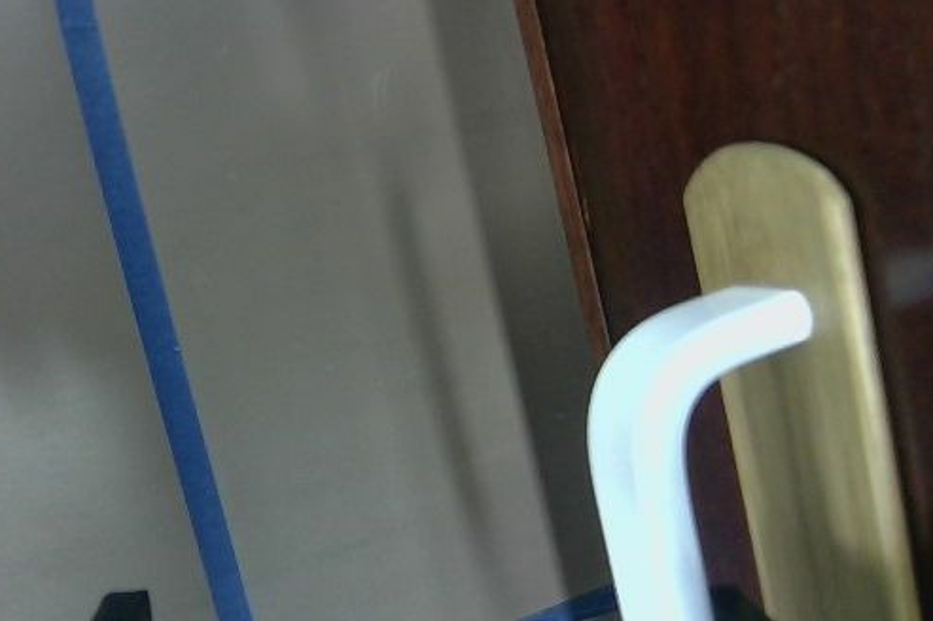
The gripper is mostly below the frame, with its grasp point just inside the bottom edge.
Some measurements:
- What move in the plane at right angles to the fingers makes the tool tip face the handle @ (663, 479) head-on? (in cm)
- 4 cm right, 3 cm up
